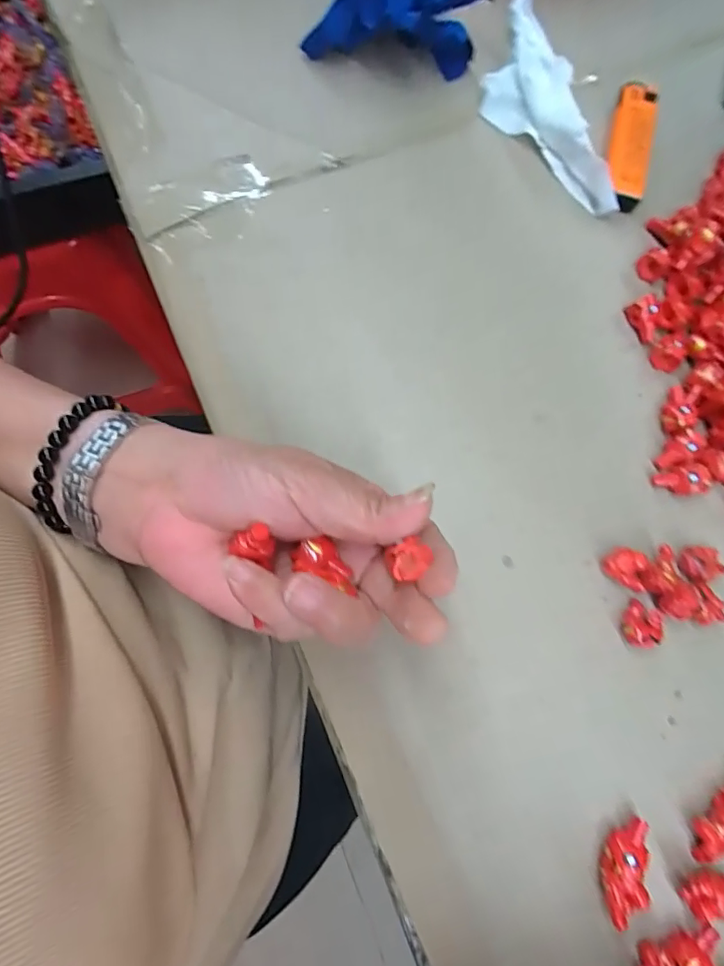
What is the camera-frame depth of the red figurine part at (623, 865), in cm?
22.6
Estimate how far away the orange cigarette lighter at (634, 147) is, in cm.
30.3
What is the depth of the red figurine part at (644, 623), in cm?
24.8
